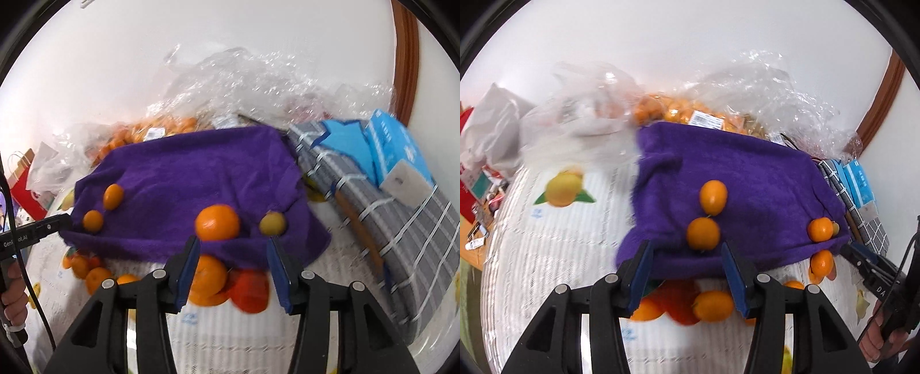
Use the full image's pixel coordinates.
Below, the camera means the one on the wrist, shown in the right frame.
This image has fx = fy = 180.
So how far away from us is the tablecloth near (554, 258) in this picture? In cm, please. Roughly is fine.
14 cm from the camera.
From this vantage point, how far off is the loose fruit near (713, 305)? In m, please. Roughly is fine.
Depth: 0.13 m.
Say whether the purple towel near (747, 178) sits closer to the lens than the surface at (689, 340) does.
no
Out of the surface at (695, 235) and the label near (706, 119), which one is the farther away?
The more distant is the label near (706, 119).
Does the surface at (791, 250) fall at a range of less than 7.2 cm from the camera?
no
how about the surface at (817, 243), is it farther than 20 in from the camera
no
